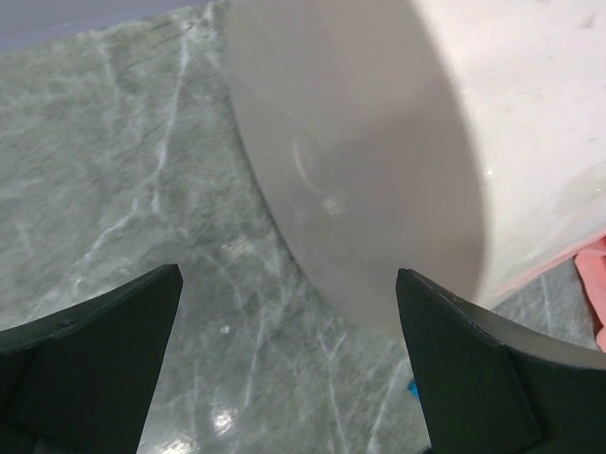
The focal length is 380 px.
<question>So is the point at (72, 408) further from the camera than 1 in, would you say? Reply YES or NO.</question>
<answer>YES</answer>
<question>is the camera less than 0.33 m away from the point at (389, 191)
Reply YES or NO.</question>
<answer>YES</answer>
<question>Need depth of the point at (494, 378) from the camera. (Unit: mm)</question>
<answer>74</answer>
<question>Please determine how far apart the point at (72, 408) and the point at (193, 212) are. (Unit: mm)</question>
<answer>253</answer>
